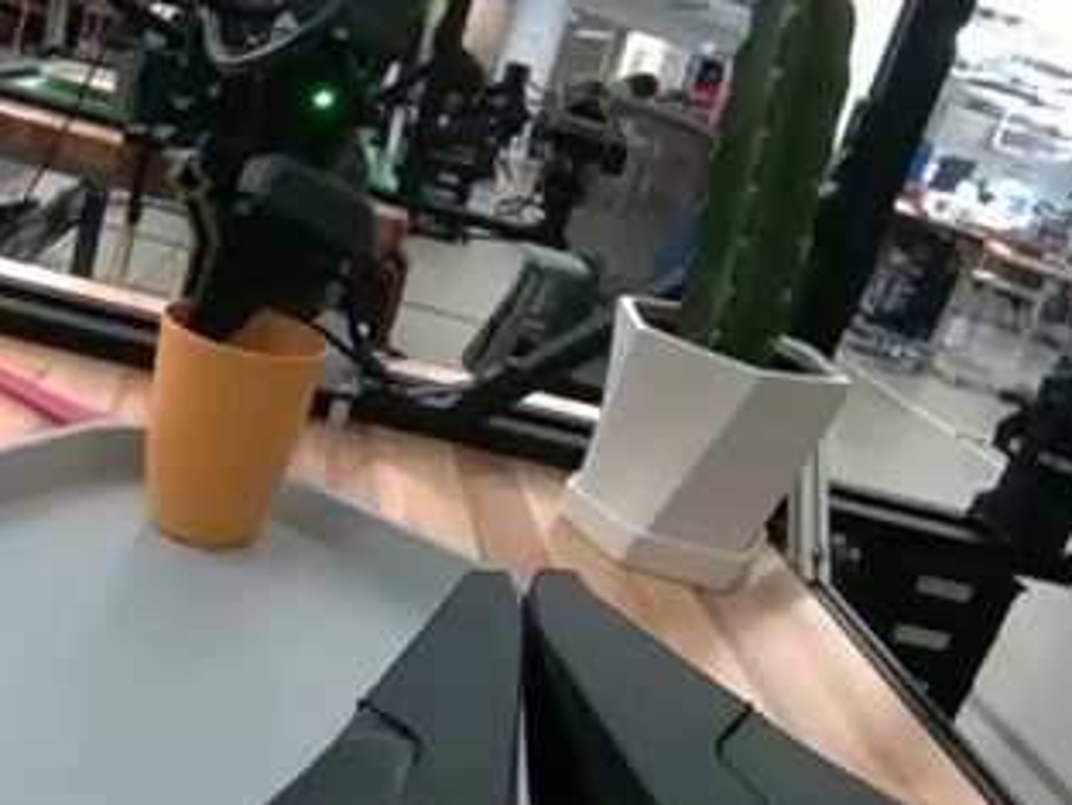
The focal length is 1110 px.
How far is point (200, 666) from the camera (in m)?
0.443
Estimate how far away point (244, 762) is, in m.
0.396
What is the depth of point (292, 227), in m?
0.509
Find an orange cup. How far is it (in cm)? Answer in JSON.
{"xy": [234, 388], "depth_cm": 50.9}
